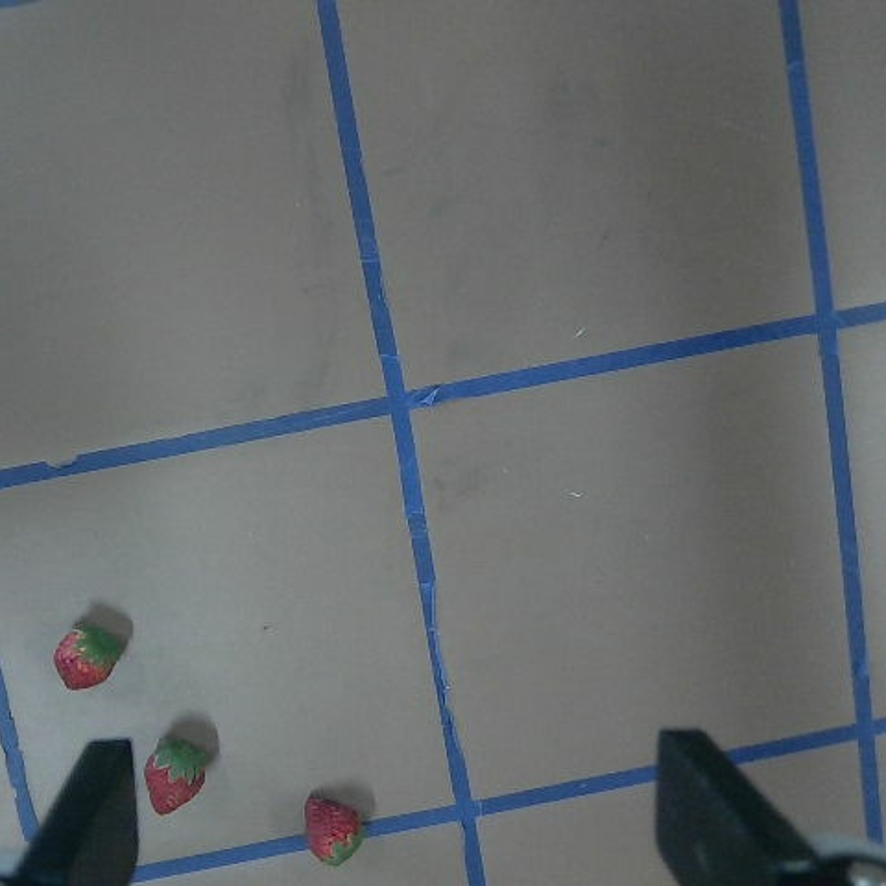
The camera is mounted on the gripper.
Would the jaws have to travel up or down in the wrist-cam image to be aimed directly at the red strawberry at [333, 826]?
Down.

What's the sideways correction so the jaws line up with the red strawberry at [333, 826]? Round it.
Left: 1 centimetre.

Report the distance the red strawberry at [333, 826] lies ahead of the fingertips along the gripper's heading. Round it.
28 centimetres.

